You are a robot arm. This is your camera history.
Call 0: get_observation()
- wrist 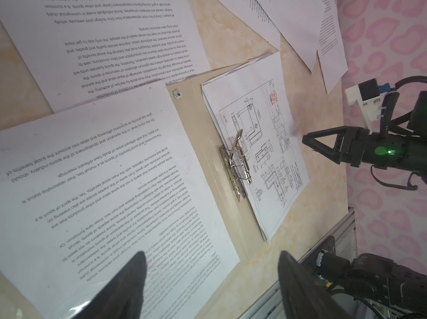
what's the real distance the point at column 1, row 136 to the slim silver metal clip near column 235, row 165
approximately 26.7 cm
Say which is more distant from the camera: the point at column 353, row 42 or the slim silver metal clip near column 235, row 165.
the point at column 353, row 42
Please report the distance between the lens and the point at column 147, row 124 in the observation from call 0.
approximately 22.1 cm
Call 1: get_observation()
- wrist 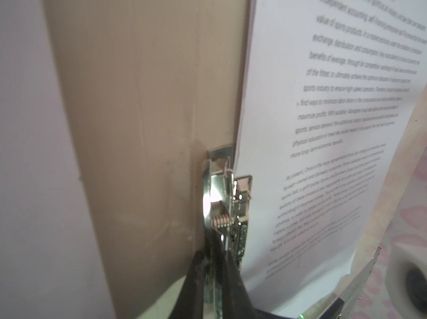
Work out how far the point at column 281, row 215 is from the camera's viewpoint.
approximately 11.6 cm
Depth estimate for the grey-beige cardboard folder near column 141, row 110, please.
approximately 5.2 cm
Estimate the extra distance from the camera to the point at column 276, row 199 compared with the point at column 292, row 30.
approximately 3.5 cm
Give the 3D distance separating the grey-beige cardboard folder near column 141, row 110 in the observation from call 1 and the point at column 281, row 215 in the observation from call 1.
approximately 10.3 cm
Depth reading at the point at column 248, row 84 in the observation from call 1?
approximately 7.0 cm
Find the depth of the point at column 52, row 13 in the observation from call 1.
approximately 3.9 cm
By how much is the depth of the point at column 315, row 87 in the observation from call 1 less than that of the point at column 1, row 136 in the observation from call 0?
5.8 cm
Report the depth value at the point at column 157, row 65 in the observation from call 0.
approximately 23.1 cm
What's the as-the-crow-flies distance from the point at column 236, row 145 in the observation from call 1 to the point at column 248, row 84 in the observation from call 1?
approximately 2.3 cm
